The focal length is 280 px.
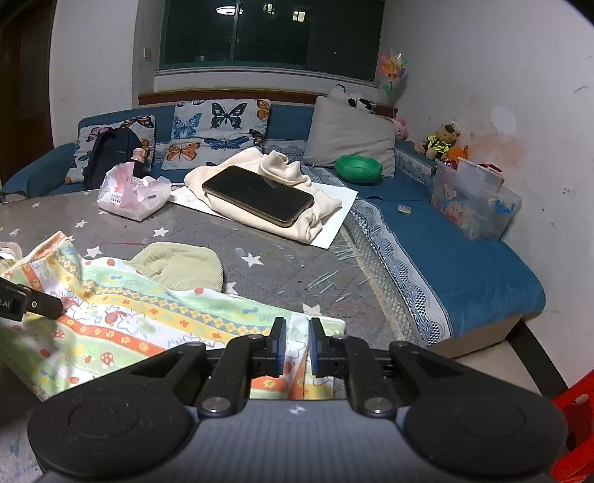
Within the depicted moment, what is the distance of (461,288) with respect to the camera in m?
0.794

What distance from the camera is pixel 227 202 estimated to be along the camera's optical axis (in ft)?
1.249

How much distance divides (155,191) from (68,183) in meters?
1.481

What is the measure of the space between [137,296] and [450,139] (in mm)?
1744

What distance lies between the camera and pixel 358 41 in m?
2.007

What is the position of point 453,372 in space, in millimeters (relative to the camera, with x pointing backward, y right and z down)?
(-65, 45, 33)

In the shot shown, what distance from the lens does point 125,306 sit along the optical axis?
19.5 cm

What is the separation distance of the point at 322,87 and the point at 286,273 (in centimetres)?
235.8

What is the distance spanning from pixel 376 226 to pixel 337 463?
1.058 m

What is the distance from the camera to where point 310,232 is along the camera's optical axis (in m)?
0.353

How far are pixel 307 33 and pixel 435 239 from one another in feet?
7.310

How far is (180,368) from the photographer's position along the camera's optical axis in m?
0.069

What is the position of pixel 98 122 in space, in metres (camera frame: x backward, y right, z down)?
(-1.338, -1.341, -0.910)

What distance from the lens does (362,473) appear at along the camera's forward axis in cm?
3.6

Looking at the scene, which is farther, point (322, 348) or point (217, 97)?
point (217, 97)

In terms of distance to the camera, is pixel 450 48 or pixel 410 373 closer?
pixel 410 373

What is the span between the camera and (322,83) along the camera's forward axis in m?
2.080

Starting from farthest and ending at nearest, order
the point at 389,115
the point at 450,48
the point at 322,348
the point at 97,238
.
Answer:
the point at 389,115 > the point at 450,48 > the point at 97,238 > the point at 322,348

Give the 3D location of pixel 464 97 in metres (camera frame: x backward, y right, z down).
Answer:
(-1.228, 1.008, -0.961)

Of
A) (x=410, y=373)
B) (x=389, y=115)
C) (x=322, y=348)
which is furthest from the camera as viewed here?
(x=389, y=115)

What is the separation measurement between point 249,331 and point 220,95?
6.719 ft

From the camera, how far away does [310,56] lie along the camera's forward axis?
2.060 m

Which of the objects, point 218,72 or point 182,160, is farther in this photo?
point 218,72
